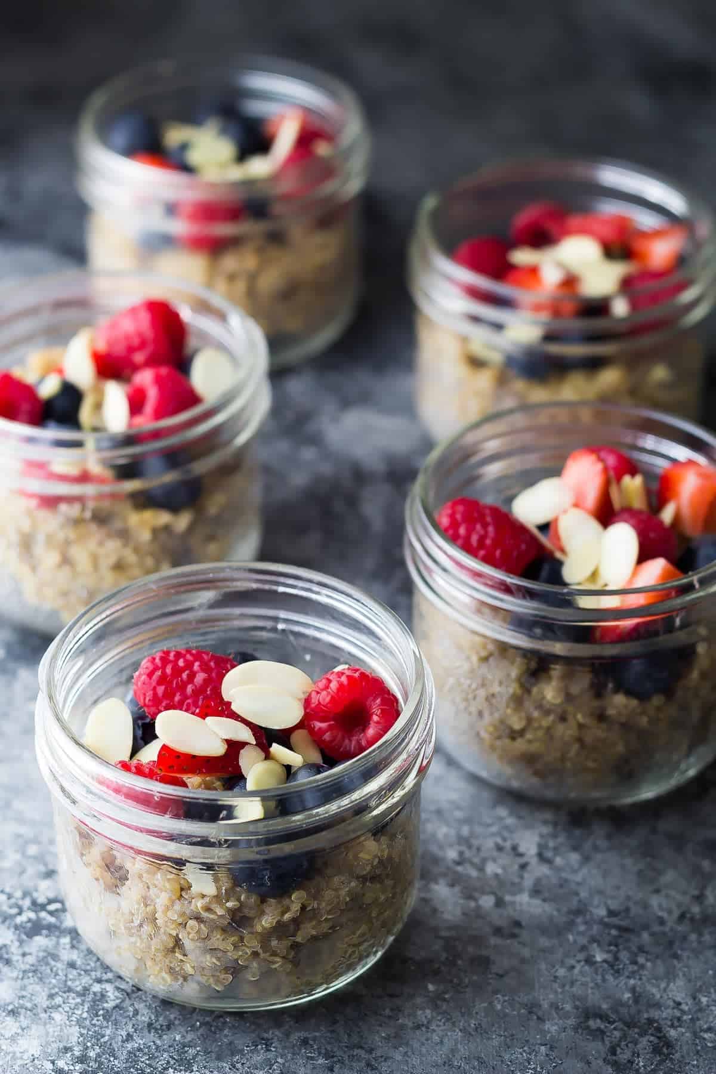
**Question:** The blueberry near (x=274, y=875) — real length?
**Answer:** around 0.7 inches

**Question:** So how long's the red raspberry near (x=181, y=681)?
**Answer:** around 1.0 inches

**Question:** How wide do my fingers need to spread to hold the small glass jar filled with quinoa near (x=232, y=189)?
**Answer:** around 3.3 inches

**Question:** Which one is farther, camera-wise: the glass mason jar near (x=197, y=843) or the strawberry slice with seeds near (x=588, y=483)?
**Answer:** the strawberry slice with seeds

